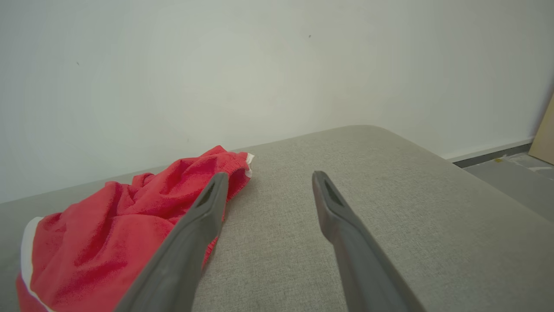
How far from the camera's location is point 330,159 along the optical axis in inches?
14.45

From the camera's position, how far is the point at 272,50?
0.543 meters

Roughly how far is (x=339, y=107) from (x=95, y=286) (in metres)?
0.649

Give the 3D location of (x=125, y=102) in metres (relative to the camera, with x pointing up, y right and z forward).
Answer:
(0.187, -0.412, 0.546)

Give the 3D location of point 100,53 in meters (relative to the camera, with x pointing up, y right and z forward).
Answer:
(0.292, -0.437, 0.488)

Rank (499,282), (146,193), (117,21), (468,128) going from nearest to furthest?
1. (499,282)
2. (146,193)
3. (117,21)
4. (468,128)

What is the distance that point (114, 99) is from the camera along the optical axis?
1.764ft

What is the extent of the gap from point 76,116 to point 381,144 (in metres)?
0.762

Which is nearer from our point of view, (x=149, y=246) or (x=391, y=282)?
(x=391, y=282)

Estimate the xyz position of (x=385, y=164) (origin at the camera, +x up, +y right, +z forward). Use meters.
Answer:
(0.013, 0.169, 0.336)

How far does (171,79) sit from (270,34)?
280 millimetres

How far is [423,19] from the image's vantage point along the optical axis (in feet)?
1.805

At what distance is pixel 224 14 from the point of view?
19.42 inches

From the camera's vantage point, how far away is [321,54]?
0.563 metres

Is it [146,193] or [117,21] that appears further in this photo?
[117,21]

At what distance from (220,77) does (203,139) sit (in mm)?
181

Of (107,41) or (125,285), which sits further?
(107,41)

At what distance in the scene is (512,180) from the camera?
0.704 m

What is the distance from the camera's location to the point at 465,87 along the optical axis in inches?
25.91

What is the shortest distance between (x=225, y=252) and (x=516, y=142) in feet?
3.820

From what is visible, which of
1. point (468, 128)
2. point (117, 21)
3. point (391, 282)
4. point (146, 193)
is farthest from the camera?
point (468, 128)

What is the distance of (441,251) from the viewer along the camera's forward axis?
0.654ft
